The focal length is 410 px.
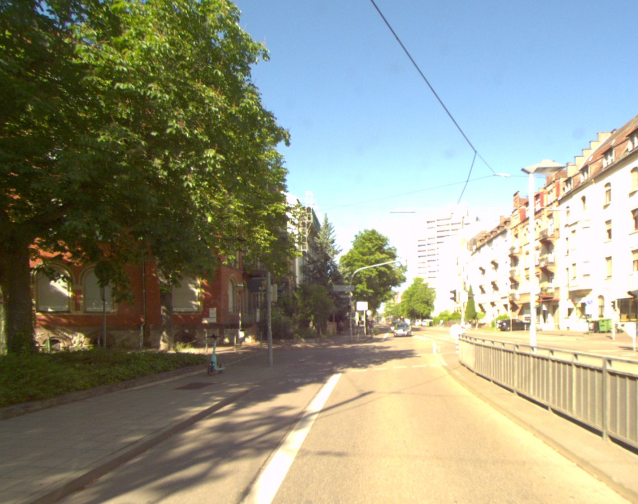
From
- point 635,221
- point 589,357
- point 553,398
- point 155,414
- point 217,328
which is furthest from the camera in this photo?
point 635,221

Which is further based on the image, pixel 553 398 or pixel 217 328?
pixel 217 328

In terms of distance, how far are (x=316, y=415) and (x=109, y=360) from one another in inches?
243

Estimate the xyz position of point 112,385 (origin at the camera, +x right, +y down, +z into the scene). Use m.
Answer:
(-4.48, 2.99, 9.28)

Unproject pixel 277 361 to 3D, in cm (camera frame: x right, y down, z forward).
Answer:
(-168, 469, 1714)

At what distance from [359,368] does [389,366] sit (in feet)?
3.55

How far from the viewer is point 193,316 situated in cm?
2616

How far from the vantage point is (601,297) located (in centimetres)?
3624

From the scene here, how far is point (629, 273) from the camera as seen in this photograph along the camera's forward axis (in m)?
32.1

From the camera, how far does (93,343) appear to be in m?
24.0

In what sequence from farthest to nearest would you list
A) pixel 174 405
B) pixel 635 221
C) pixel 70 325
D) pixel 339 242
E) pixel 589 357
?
pixel 339 242 → pixel 635 221 → pixel 70 325 → pixel 589 357 → pixel 174 405

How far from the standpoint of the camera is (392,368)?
13165 mm

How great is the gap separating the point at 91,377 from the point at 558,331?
40.6 m

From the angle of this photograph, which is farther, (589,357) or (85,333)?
(85,333)

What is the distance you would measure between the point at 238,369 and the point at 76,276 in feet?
45.2

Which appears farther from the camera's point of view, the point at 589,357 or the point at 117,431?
the point at 589,357

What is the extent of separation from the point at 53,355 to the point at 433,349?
52.1 ft

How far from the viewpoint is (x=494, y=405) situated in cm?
654

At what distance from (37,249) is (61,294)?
54.3ft

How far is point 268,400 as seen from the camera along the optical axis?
893 centimetres

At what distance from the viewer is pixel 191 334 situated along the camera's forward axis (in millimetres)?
25830

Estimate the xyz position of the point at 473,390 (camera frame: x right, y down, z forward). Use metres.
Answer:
(3.29, 2.91, 7.92)

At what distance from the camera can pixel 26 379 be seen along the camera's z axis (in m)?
7.27
